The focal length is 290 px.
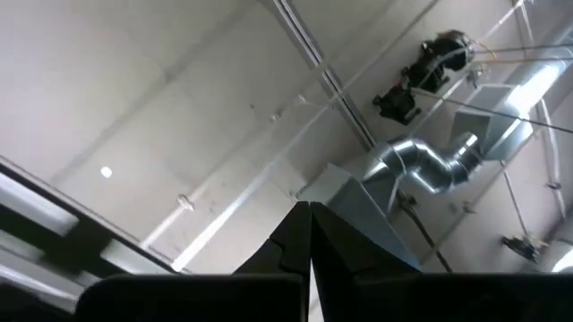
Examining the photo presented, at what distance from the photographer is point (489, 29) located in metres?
1.82

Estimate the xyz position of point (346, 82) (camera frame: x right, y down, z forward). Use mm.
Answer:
(334, -424, 1536)

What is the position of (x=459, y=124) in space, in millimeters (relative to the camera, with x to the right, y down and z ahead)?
(1112, -241, 1823)

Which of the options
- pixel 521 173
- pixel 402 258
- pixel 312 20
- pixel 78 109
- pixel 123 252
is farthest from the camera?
pixel 521 173

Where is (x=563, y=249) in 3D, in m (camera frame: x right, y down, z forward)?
(2.306, 0.711, 2.375)

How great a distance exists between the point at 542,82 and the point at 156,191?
7.454 ft

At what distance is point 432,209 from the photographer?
2.06 m

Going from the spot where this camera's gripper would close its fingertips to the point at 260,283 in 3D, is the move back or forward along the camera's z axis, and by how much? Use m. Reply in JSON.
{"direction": "back", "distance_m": 0.075}

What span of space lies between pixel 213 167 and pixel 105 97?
505 mm

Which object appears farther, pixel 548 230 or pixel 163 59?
pixel 548 230

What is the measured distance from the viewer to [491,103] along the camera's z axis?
1.70 meters

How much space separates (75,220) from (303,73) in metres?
1.09

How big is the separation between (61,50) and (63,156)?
0.38 metres

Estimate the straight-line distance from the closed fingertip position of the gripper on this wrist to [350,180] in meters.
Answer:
1.36

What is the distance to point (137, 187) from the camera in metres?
1.22

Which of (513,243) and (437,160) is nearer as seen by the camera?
(437,160)

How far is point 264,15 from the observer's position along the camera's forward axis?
1.27 m

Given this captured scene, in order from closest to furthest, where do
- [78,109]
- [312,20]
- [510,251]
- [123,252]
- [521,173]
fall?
[123,252] → [78,109] → [312,20] → [521,173] → [510,251]

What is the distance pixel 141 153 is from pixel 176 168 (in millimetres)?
153

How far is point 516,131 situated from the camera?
175.6cm

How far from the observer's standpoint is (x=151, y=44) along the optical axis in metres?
1.11

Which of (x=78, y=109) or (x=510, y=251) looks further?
(x=510, y=251)

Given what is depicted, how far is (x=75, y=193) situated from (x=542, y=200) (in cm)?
325.4

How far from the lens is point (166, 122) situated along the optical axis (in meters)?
1.21

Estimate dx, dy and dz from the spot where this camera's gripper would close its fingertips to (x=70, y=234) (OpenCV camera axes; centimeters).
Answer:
(-59.7, 17.9, 68.2)

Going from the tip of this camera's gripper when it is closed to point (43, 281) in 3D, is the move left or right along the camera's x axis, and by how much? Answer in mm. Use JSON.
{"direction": "left", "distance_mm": 616}

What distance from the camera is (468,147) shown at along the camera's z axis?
171.5cm
